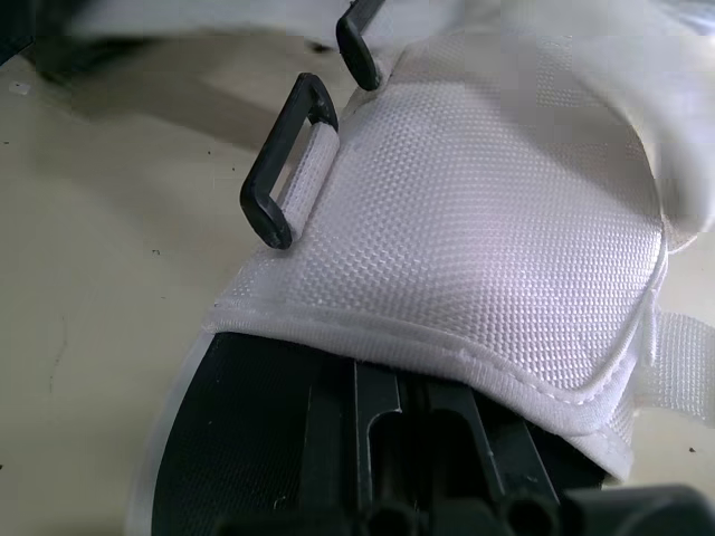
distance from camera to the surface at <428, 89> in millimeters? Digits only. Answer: 92
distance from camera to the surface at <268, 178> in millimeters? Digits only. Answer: 71
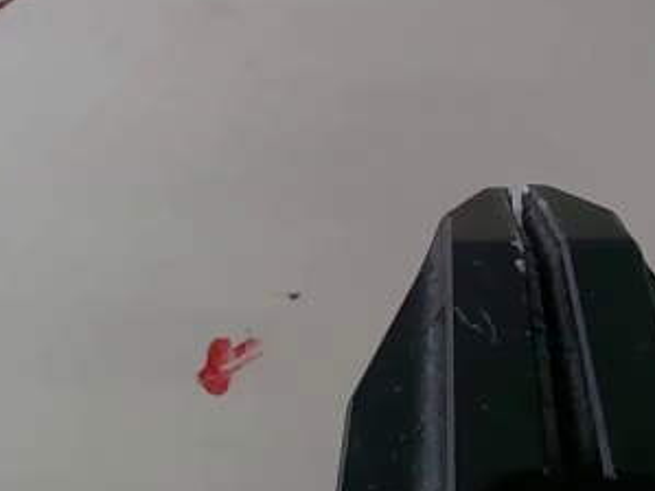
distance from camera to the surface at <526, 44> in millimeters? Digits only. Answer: 215
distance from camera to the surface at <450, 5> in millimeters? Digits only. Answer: 228
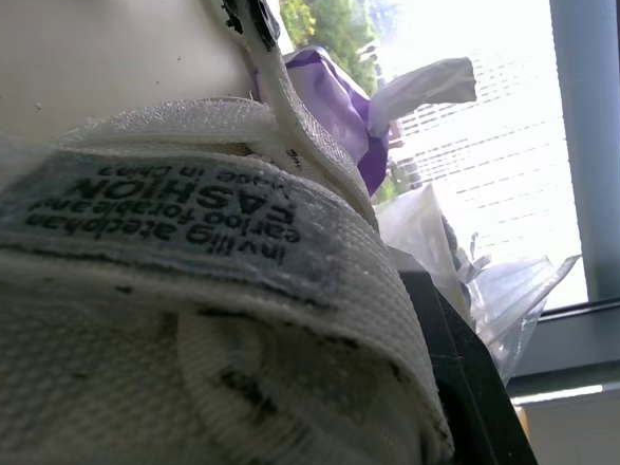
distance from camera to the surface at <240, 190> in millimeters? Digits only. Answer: 58
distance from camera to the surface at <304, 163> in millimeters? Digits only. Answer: 80
